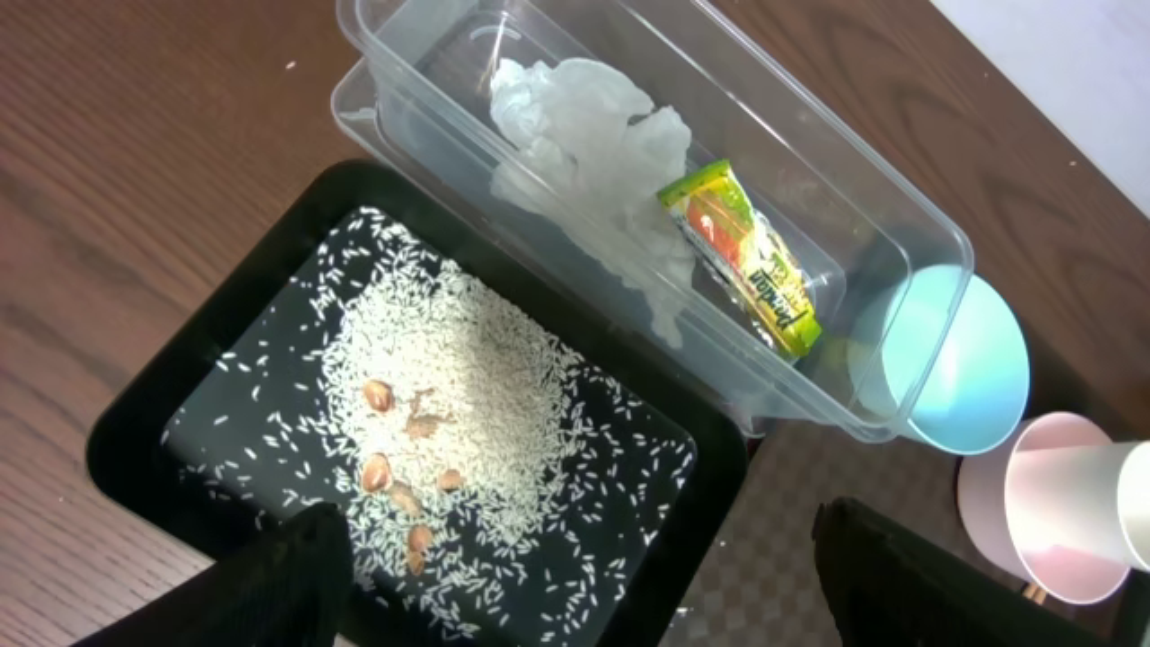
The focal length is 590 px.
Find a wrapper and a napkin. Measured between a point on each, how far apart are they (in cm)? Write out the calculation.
Wrapper: pixel (755, 261), depth ≈ 36.5 cm
Napkin: pixel (584, 124), depth ≈ 33.6 cm
Difference in the image plane ≈ 13.1 cm
Depth difference = 36.5 - 33.6 = 2.9 cm
Total distance = √(difference in the image plane² + depth difference²) = √(13.1² + 2.9²) = 13.4 cm
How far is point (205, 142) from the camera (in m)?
0.305
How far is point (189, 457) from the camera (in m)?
0.277
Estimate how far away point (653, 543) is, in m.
0.338
